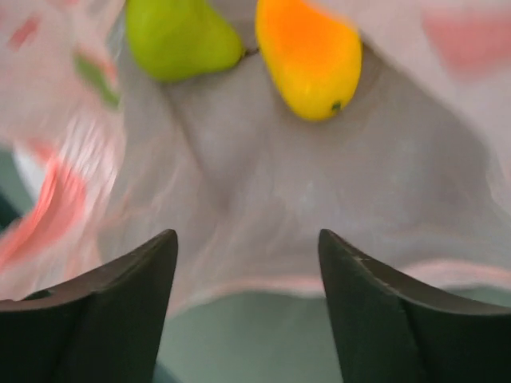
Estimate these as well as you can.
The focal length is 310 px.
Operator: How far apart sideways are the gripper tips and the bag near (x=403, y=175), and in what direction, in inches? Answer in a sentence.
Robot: Measured sideways from the fingers, the position of the bag near (x=403, y=175) is 4.2 in right.
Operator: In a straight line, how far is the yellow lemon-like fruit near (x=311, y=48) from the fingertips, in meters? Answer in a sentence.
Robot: The yellow lemon-like fruit near (x=311, y=48) lies roughly 0.130 m from the fingertips.
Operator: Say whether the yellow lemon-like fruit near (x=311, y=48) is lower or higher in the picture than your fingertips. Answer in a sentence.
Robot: The yellow lemon-like fruit near (x=311, y=48) is higher in the picture.
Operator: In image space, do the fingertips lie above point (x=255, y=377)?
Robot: Yes.
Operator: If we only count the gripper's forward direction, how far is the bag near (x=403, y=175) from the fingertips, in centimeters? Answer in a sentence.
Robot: For the fingertips to be even with the bag near (x=403, y=175), the arm must advance 6.8 cm.
